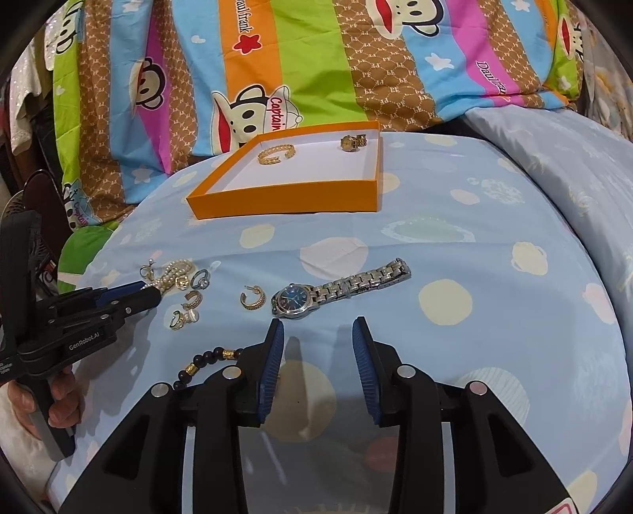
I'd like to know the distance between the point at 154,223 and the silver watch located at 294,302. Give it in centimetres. ~28 cm
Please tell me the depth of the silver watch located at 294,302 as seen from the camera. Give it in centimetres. ~15 cm
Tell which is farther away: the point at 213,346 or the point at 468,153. the point at 468,153
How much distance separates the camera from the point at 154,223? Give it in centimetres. ~30 cm
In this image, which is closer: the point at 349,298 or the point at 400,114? the point at 349,298
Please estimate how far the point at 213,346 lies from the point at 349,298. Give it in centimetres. ~9 cm
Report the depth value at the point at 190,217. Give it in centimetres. ~28 cm
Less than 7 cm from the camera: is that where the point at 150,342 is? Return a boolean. false
